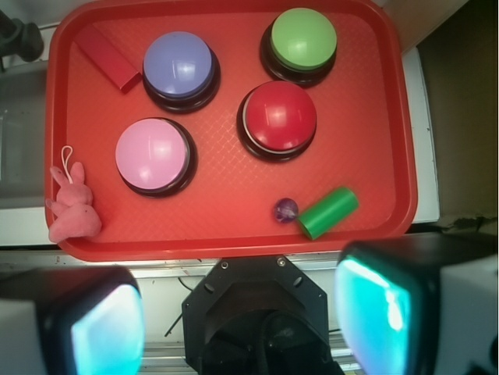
[request] Once the photo is flipped top to bottom, which side of the frame holds the red block @ (108, 58), left or right?
[reply] left
[request] If the picture were flipped upside down, would the purple button @ (178, 65) be above the green cylinder @ (329, 211)?
[reply] no
[request] Sliding a ruler held flat across the picture from its top edge downward, which of the pink button @ (153, 153) or the green cylinder @ (329, 211) does the ruler reach first?
[reply] the pink button
[request] After spinning the image a half circle, would the pink button @ (153, 153) lie right or left of centre?
[reply] right
[request] If you cut the photo in half but wanted to keep the pink button @ (153, 153), which half would you throw away, left or right?
[reply] right
[request] From the viewpoint of someone looking back toward the camera, is the red button @ (281, 116) left of the purple button @ (178, 65)?
[reply] yes
